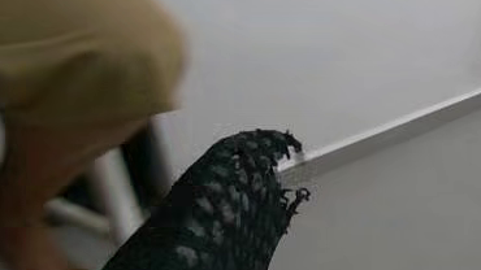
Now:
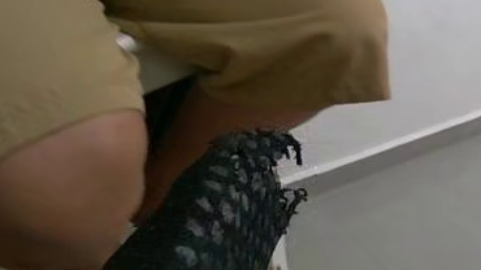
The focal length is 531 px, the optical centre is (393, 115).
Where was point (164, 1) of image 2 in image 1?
out of view
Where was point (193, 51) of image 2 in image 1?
out of view
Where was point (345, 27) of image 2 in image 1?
[114, 45]
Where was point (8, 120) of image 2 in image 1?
out of view
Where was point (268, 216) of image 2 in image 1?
on the gripper
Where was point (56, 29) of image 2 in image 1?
out of view
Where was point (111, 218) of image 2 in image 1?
out of view
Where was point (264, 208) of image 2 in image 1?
on the gripper
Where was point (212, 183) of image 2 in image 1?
on the gripper
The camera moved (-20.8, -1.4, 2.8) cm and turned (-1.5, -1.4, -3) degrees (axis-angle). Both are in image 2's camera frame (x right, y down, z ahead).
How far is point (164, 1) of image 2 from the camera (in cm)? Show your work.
In image 1: out of view, so can't triangulate
Depth by eye ~ 49.8 cm
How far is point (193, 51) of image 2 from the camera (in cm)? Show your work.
In image 1: out of view, so can't triangulate
Depth by eye ~ 49.5 cm
